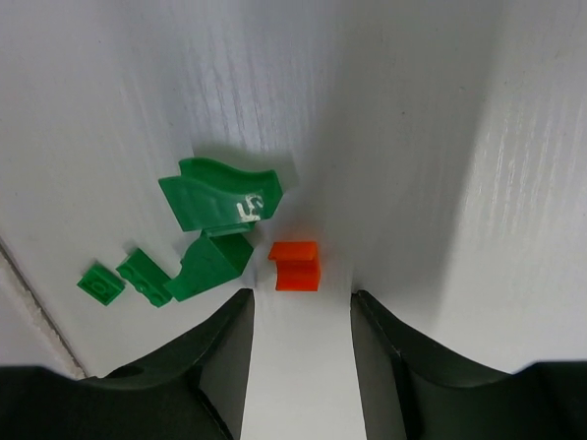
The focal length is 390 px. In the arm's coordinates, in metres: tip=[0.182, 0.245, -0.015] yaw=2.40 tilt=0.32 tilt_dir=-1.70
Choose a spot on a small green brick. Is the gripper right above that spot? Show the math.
Small green brick: pixel (99, 282)
Spot straight below the gripper: (303, 290)
Error right in the picture ≈ -0.089 m
Error up in the picture ≈ -0.007 m (as if seen from straight overhead; perspective puts the point's pixel above the landing spot)
Picture right, in the arm's axes = (cos(yaw), sin(yaw)) = (cos(2.40), sin(2.40)) = (-0.737, 0.675)
Picture up, in the arm's axes = (-sin(yaw), cos(yaw)) = (-0.675, -0.737)
Move = error right × picture right + error up × picture up = -0.089 × (-0.737, 0.675) + (-0.007) × (-0.675, -0.737) = (0.070, -0.055) m
Goal = tip + move = (0.182, 0.245) + (0.070, -0.055) = (0.252, 0.190) m
Length of the move = √(0.070² + (-0.055)²) = 0.089 m
Lined up (within 0.02 m)? 0.089 ≥ 0.02, so no
